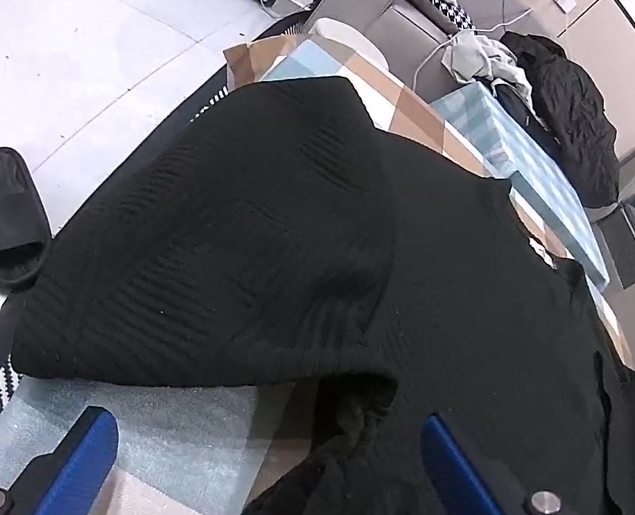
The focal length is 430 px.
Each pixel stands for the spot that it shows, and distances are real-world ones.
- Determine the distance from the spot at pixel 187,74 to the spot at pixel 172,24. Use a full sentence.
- The spot at pixel 187,74 and the spot at pixel 172,24 are 328 millimetres apart.
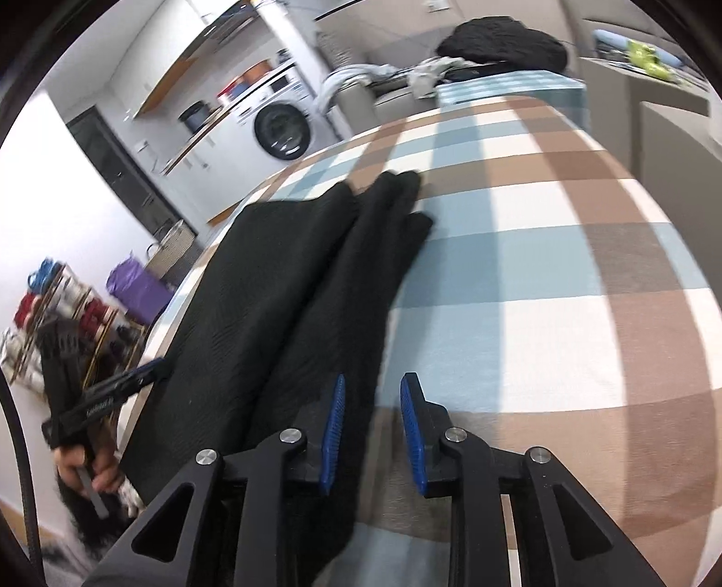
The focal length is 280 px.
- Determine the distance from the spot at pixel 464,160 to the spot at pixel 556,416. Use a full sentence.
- The spot at pixel 464,160 and the spot at pixel 556,416 are 288 millimetres apart.
